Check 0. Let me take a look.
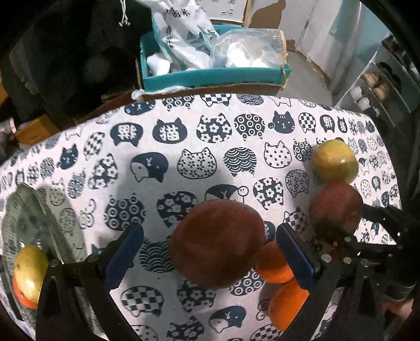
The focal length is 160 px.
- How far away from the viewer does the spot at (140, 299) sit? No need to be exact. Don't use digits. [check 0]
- one hundred six millimetres
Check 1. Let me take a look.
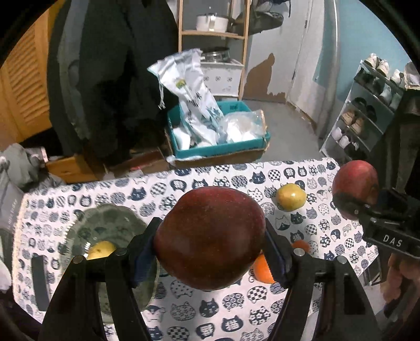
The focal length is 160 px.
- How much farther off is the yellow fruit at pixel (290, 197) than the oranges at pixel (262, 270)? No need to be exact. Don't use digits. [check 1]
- ninety-eight millimetres
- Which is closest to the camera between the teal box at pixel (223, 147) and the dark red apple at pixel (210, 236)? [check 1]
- the dark red apple
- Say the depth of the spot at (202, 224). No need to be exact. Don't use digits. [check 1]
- seventy-six millimetres
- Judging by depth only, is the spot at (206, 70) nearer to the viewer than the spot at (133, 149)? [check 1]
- yes
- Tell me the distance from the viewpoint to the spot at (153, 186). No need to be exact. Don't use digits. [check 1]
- three hundred sixty millimetres
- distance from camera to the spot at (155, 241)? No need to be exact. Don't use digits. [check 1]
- eighty-six millimetres
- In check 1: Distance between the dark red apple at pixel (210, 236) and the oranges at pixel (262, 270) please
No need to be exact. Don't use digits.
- two hundred twenty-eight millimetres
